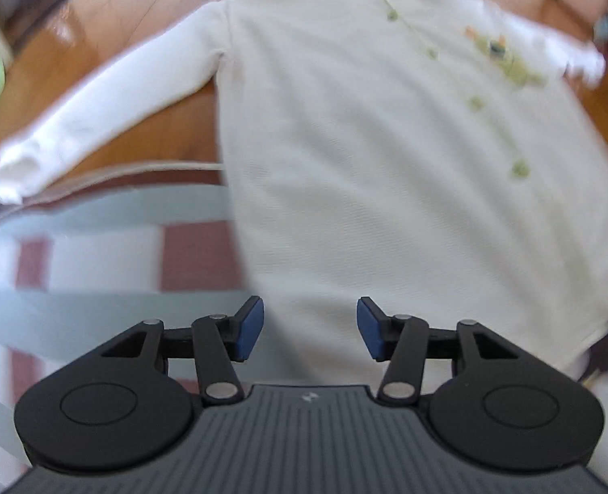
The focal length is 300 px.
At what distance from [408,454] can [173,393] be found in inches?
2.04

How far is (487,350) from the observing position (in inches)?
3.07

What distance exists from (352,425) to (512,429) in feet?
0.116

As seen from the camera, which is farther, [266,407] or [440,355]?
[440,355]

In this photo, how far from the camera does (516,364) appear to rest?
0.061m

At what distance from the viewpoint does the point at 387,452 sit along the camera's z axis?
0.043 m

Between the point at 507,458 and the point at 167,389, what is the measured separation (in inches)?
2.94

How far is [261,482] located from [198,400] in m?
0.029

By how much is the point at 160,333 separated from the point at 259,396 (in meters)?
0.046

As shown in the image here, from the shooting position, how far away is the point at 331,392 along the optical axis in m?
0.062

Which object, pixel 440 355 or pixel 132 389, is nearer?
pixel 132 389

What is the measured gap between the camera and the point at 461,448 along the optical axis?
0.136 ft

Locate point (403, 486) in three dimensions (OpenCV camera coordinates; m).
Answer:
(0.016, 0.040, 0.036)

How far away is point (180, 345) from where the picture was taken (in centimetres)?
9.0

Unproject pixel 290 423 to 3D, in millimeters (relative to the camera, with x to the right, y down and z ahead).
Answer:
(-3, 34, 52)

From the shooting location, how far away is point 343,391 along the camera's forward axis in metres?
0.062

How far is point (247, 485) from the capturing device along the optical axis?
0.038 metres

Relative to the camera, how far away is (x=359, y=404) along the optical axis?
5.7cm

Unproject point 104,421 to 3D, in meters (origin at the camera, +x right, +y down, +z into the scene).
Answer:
(-0.043, 0.038, 0.046)

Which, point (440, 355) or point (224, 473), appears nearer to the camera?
point (224, 473)

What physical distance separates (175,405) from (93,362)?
0.101 feet
